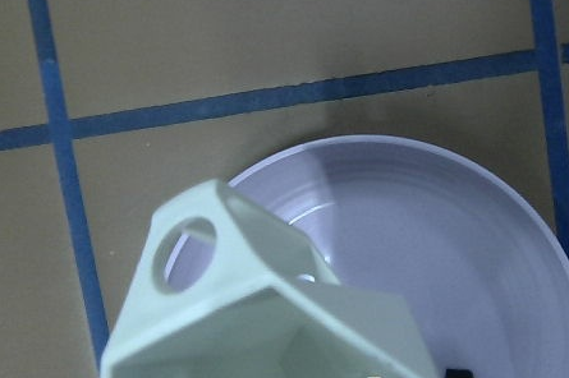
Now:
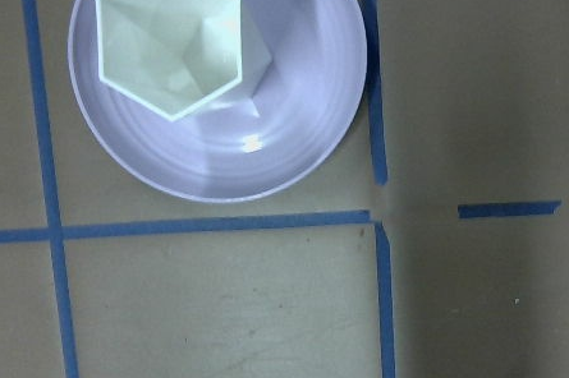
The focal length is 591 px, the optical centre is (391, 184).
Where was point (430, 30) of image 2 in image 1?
out of view
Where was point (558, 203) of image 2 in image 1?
out of view
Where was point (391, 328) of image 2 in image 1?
out of view
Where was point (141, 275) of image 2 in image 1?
out of view
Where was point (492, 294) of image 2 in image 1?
out of view
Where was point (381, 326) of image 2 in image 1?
out of view
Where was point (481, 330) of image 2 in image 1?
out of view
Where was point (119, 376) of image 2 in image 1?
out of view
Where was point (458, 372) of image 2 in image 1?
out of view
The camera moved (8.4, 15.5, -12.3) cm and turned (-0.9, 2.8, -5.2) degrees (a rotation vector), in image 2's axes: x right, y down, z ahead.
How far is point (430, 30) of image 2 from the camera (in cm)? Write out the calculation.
Same point in image 1: out of view, so can't triangulate
Depth ≈ 41.3 cm
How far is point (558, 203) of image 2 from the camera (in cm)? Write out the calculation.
Same point in image 1: out of view, so can't triangulate
Depth ≈ 42.7 cm
